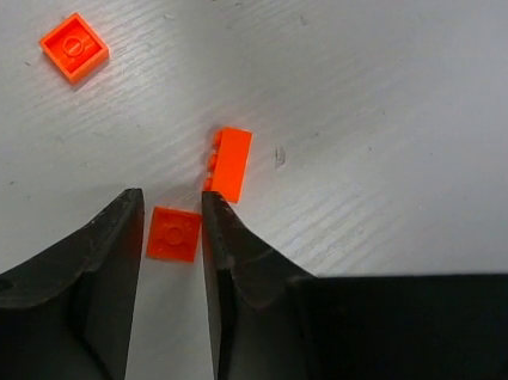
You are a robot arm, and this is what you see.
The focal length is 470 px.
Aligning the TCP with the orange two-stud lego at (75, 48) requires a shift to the left.
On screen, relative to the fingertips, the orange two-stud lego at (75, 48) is higher.
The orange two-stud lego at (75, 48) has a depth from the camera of 14.9 cm.
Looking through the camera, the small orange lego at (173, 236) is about 15.3 cm away.
